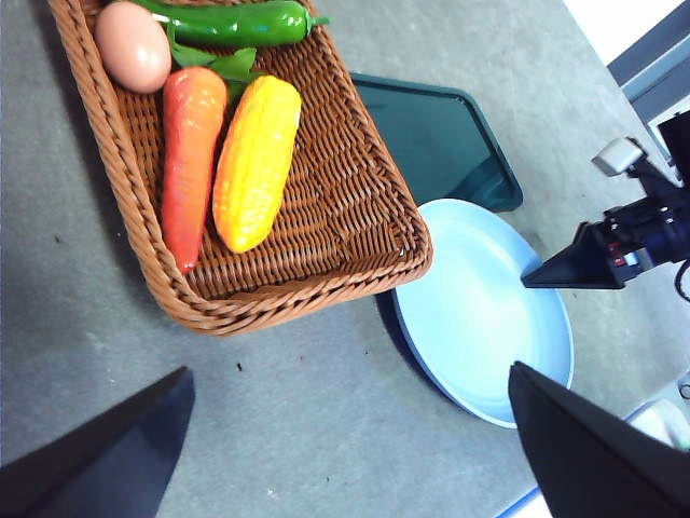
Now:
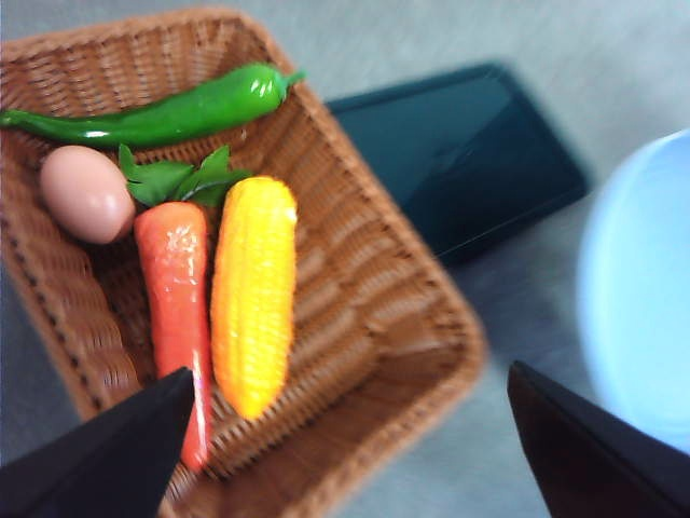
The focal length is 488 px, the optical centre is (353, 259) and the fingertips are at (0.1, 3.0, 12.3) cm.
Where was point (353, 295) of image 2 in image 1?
[330, 206]
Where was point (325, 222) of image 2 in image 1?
[318, 142]
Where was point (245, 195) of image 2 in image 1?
[266, 84]
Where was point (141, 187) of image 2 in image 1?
[180, 55]
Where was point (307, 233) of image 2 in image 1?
[301, 150]
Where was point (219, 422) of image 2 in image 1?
[204, 261]
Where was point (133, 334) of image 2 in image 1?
[142, 167]
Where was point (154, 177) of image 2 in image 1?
[191, 53]
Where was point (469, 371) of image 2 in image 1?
[422, 261]
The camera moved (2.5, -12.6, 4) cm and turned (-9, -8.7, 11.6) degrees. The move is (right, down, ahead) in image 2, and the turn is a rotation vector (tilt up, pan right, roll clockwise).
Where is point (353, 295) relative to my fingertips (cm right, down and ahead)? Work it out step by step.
In image 1: (330, 206)
Lens distortion: small
Without the rotation = (330, 206) rotated by (9, 8.7, -11.6) degrees = (386, 125)
Disparity in y = 125 - 295 = -170 px
Pixels from centre = 125 - 259 = -134 px
Depth = (focal length * move down - pixels from centre * move ahead) / disparity = (488 * (-12.6) - (-134) * 4) / (-170) = (-6148.8 - (-536)) / (-170) = -5612.8 / (-170) = 33.0 cm
Right of the camera = (x - centre x) * depth / focal length = (353 - 353) * 33.0 / 488 = 0.0 cm
Down from the camera = (y - centre y) * depth / focal length = (295 - 259) * 33.0 / 488 = 2.4 cm
From the fingertips = (right, down, depth) - fingertips = (0.0, 2.4, 33.0) - (0.1, 3.0, 12.3) = (-0.1, -0.6, 20.7) cm
Would closing now pinch that exact spot? no
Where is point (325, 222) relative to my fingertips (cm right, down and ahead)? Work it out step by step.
In image 1: (318, 142)
Lens distortion: small
Without the rotation = (318, 142) rotated by (9, 8.7, -11.6) degrees = (360, 60)
Disparity in y = 60 - 222 = -162 px
Pixels from centre = 60 - 259 = -199 px
Depth = (focal length * move down - pixels from centre * move ahead) / disparity = (488 * (-12.6) - (-199) * 4) / (-162) = (-6148.8 - (-796)) / (-162) = -5352.8 / (-162) = 33.0 cm
Right of the camera = (x - centre x) * depth / focal length = (325 - 353) * 33.0 / 488 = -1.9 cm
Down from the camera = (y - centre y) * depth / focal length = (222 - 259) * 33.0 / 488 = -2.5 cm
From the fingertips = (right, down, depth) - fingertips = (-1.9, -2.5, 33.0) - (0.1, 3.0, 12.3) = (-2.0, -5.5, 20.7) cm
Would closing now pinch that exact spot? no
